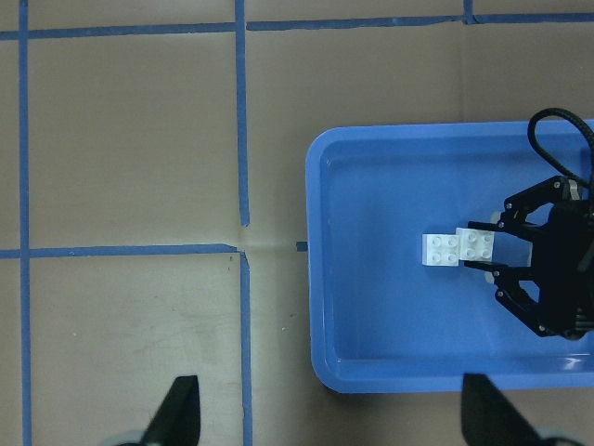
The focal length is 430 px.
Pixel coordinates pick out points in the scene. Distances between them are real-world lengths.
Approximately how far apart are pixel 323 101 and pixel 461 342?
29.5 centimetres

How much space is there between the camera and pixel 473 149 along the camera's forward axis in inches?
17.82

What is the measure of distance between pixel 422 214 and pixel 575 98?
0.205 meters

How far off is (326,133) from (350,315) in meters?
0.192

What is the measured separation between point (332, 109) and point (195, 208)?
183 millimetres

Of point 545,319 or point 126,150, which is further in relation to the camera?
point 126,150

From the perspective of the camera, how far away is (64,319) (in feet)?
1.534

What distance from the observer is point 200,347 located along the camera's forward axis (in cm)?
46.3

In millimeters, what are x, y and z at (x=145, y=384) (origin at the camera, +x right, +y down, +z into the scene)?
(-166, 172, 464)

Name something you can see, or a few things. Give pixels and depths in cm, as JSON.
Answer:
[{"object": "white block", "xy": [476, 243], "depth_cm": 43.8}, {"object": "blue tray", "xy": [370, 308], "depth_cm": 45.8}]

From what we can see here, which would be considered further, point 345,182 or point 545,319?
point 345,182

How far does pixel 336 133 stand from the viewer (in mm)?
432

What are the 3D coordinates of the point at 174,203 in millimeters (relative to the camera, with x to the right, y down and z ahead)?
(-136, -23, 467)

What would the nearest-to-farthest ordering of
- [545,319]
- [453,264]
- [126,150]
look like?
[545,319] < [453,264] < [126,150]

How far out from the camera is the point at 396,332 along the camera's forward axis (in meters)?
0.457

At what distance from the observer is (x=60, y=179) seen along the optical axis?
47.0 centimetres

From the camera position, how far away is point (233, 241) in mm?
464

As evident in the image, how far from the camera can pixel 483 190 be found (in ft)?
1.499
